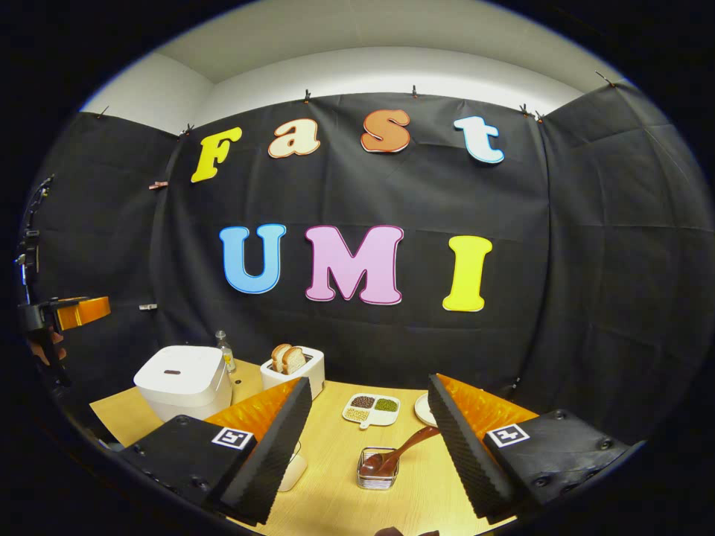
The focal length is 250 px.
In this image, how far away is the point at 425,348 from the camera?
0.824 m

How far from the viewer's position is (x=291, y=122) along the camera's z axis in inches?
32.88

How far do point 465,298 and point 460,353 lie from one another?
0.248m

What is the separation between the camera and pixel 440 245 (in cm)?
79.1

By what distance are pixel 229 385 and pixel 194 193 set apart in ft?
2.903

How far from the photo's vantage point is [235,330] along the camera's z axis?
36.88 inches

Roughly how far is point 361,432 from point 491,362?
1.971ft

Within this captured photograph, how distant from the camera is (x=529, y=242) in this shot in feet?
2.364

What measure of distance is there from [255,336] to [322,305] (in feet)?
1.201

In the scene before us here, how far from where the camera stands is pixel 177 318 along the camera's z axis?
86.1 centimetres

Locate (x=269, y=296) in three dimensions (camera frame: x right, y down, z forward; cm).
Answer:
(-35.5, 13.0, 92.0)

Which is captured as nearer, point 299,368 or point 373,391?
point 299,368

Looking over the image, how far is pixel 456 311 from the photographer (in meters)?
0.797

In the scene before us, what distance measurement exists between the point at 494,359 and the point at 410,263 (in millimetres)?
558

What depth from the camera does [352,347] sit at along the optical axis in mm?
874

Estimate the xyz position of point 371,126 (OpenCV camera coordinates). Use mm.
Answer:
(47, -624, 782)

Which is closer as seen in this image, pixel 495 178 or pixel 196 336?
pixel 495 178

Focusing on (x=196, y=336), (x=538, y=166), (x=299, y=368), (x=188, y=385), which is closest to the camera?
(x=188, y=385)

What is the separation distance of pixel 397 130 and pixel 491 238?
57.8 cm

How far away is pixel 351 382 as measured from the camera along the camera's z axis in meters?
0.881

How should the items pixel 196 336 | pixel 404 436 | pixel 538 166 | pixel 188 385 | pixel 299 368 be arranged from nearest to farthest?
pixel 188 385
pixel 404 436
pixel 299 368
pixel 538 166
pixel 196 336

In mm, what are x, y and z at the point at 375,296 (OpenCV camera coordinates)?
(65, 116, 849)
